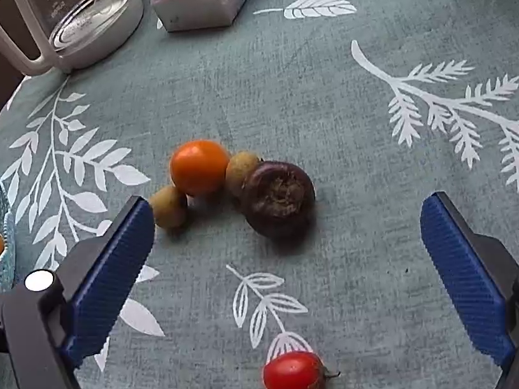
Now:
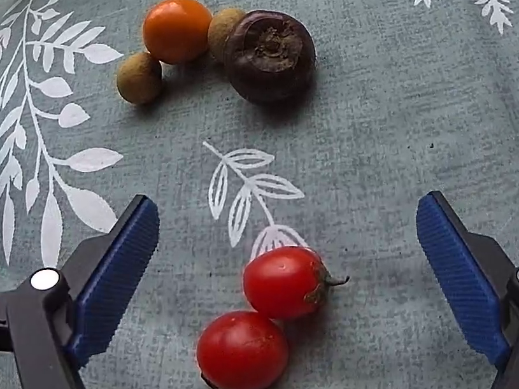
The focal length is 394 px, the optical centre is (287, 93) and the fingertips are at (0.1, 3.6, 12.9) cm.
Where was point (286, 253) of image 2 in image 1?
[294, 357]
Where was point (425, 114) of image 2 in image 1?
[402, 244]
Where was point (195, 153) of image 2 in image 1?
[220, 274]
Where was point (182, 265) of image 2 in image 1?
[214, 361]
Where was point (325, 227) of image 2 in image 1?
[324, 334]
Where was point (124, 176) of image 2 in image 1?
[161, 289]
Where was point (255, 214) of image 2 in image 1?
[270, 324]
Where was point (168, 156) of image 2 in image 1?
[198, 275]
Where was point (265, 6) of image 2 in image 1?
[272, 143]
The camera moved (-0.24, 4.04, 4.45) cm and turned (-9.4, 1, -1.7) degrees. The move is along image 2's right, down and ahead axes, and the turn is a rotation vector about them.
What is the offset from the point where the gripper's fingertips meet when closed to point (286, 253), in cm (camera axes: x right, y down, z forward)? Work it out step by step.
In image 1: (294, 357)
Lens distortion: too large to triangulate
Depth ≈ 11.9 cm
Right of the camera ≈ 0.0 cm
Down from the camera ≈ 5.1 cm
From the fingertips = (right, down, depth) - fingertips = (0.0, 5.1, 11.9) - (0.1, 3.6, 12.9) = (-0.1, 1.5, -1.0) cm
Between the fingers? maybe
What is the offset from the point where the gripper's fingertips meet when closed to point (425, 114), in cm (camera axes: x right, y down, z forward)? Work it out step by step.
In image 1: (402, 244)
Lens distortion: too large to triangulate
Depth ≈ 15.7 cm
Right of the camera ≈ 5.8 cm
Down from the camera ≈ 0.9 cm
From the fingertips = (right, down, depth) - fingertips = (5.8, 0.9, 15.7) - (0.1, 3.6, 12.9) = (5.7, -2.7, 2.8) cm
Between the fingers? no
